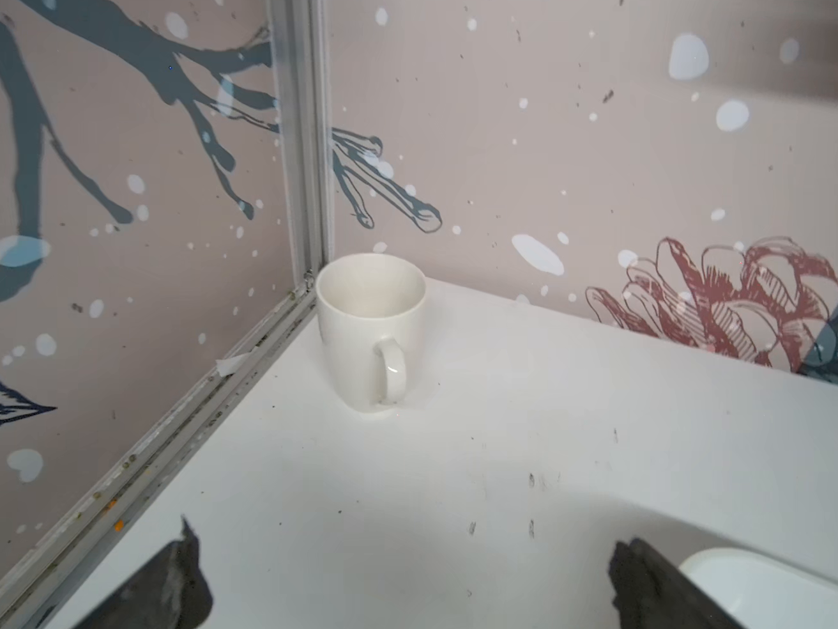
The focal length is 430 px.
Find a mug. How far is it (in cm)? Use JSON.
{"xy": [368, 289], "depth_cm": 34.7}
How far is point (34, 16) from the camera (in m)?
0.236
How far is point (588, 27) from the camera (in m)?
0.372
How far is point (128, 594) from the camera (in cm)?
7.5
